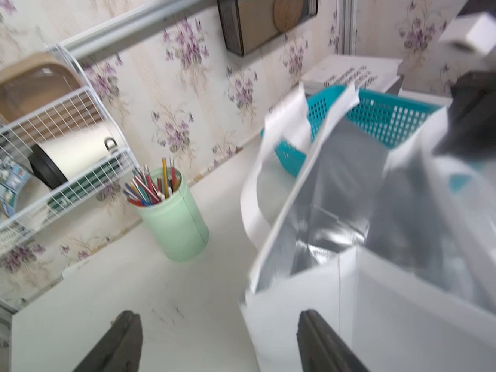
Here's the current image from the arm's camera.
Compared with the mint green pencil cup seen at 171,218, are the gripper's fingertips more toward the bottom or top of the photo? Bottom
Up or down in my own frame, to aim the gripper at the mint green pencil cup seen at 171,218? Down
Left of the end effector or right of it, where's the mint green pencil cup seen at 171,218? Left
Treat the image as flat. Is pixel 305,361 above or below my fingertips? Below
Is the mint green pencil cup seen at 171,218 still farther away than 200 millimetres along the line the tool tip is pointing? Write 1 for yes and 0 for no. 1
